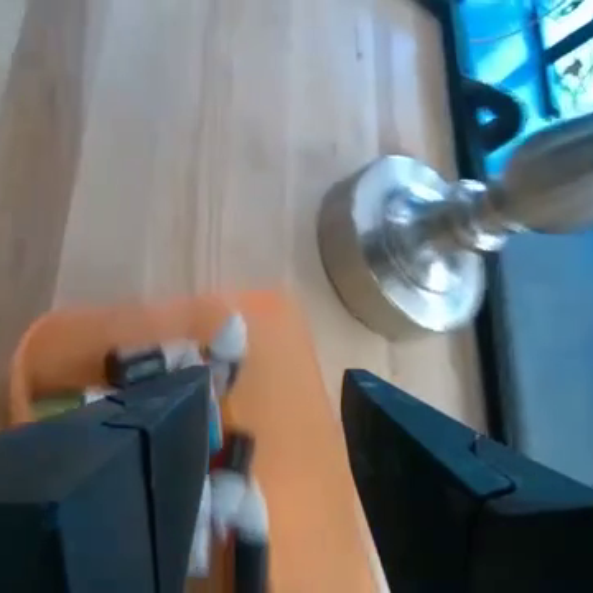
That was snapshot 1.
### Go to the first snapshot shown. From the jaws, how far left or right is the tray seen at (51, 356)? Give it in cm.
9.2 centimetres left.

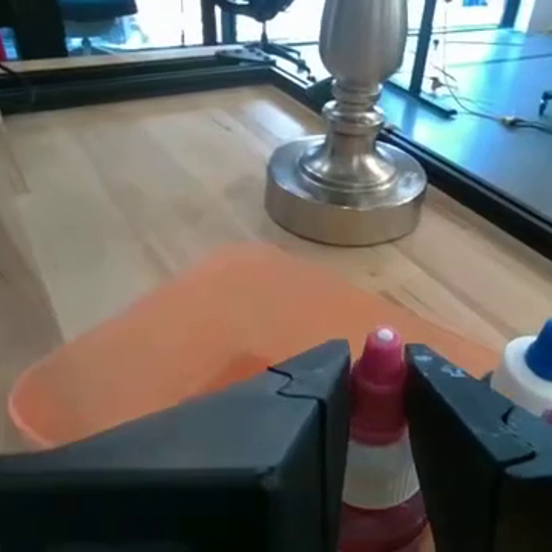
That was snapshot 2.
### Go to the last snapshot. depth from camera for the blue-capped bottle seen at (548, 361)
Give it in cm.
14.5 centimetres.

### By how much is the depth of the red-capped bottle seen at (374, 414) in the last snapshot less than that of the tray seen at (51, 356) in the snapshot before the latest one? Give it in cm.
14.3 centimetres.

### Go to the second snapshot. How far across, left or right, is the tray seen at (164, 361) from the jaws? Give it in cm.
10.0 centimetres left.

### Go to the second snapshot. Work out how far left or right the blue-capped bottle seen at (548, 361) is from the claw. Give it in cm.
5.2 centimetres right.

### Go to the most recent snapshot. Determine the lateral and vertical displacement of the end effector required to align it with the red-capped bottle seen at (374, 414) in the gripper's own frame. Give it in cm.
0.3 centimetres left and 0.4 centimetres down.

